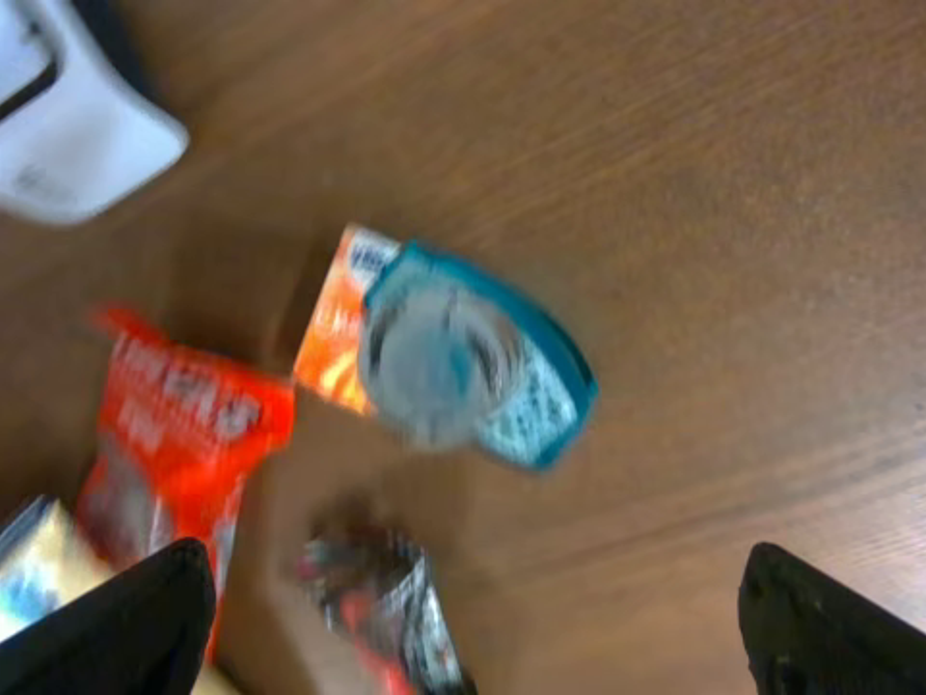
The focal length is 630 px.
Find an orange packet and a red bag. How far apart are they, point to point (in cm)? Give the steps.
Orange packet: at (326, 365), depth ≈ 28.6 cm
Red bag: at (197, 416), depth ≈ 28.2 cm
Difference in the image plane ≈ 6.2 cm
Depth difference = 28.6 − 28.2 = 0.4 cm
Straight-line distance = √(difference in the image plane² + depth difference²) = √(6.2² + 0.4²) = 6.2 cm
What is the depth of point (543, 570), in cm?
29.8
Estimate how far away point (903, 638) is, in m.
0.065
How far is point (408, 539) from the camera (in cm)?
31.1
